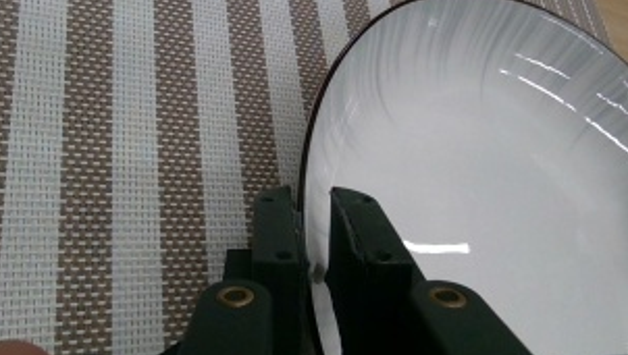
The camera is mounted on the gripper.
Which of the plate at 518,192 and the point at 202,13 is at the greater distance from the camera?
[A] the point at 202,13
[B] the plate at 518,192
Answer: [B]
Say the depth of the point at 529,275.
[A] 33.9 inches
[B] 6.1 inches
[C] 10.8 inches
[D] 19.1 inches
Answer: [B]
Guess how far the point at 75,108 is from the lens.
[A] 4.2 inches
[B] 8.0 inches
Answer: [A]
